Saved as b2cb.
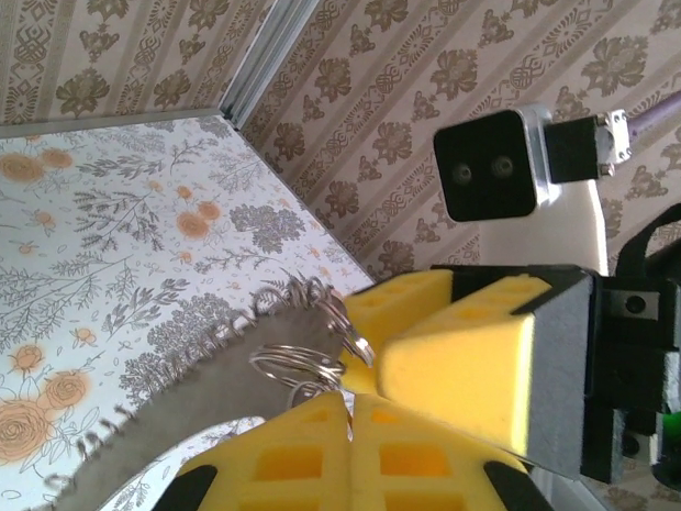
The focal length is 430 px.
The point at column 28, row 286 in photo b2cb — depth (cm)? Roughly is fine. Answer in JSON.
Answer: {"result_cm": 37}
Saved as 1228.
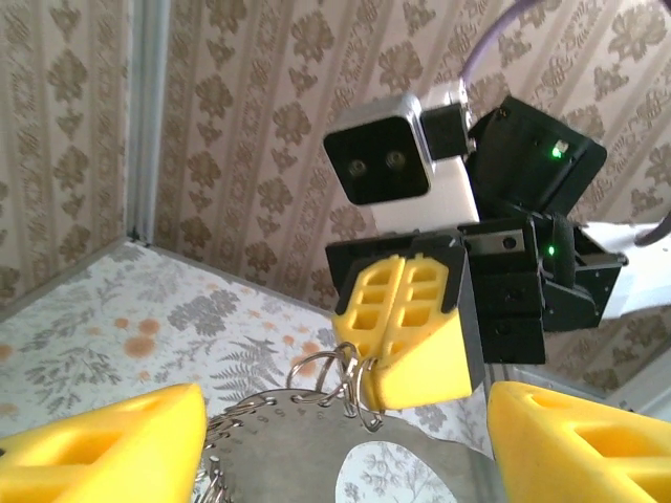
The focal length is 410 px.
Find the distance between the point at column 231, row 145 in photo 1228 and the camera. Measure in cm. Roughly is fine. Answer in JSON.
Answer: {"result_cm": 72}
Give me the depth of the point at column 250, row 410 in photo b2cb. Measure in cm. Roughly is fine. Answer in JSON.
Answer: {"result_cm": 43}
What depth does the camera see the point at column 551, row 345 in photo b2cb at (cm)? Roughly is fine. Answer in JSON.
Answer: {"result_cm": 11}
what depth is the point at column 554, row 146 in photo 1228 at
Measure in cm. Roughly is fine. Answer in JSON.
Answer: {"result_cm": 23}
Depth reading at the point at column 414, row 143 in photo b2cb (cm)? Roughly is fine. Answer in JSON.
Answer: {"result_cm": 66}
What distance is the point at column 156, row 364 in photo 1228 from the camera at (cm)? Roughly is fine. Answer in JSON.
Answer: {"result_cm": 56}
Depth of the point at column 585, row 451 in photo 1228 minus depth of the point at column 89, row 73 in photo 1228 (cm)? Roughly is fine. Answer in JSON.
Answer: {"result_cm": -52}
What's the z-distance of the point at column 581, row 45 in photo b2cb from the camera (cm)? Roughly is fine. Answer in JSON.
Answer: {"result_cm": 53}
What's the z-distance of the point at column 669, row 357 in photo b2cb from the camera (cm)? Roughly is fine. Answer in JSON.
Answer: {"result_cm": 13}
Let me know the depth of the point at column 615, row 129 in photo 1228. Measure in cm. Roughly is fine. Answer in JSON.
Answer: {"result_cm": 59}
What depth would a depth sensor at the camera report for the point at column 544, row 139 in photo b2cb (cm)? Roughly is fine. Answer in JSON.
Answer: {"result_cm": 16}
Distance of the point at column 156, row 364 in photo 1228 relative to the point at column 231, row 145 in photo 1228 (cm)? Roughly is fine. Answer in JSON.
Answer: {"result_cm": 38}
